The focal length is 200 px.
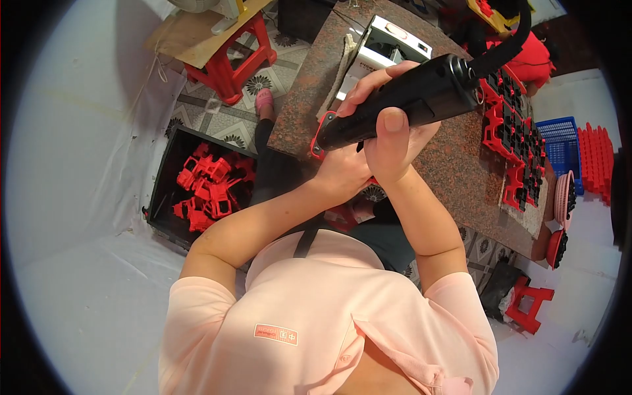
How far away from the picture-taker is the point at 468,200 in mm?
468

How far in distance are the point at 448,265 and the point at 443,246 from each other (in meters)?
0.036

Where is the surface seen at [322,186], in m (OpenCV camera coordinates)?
(0.007, -0.018, 0.308)

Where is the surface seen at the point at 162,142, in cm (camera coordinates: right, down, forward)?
(-95.4, -33.8, 93.8)

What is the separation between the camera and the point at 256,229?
285 millimetres

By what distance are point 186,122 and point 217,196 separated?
595 millimetres

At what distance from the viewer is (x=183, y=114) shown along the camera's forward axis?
3.117ft

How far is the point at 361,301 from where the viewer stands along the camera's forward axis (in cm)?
20.5

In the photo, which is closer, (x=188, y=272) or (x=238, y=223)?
(x=188, y=272)

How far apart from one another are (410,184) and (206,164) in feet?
2.573

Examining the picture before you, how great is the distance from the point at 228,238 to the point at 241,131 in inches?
35.27

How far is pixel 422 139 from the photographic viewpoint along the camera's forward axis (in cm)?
14.3

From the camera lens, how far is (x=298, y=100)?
0.380m

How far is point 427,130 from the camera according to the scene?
139 mm

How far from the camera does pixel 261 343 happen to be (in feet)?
0.452

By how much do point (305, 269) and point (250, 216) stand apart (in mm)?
115

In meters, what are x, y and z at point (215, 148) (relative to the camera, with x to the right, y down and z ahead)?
(-0.479, -0.230, 0.844)

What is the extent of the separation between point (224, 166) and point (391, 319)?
0.768 m

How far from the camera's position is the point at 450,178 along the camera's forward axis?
451 millimetres
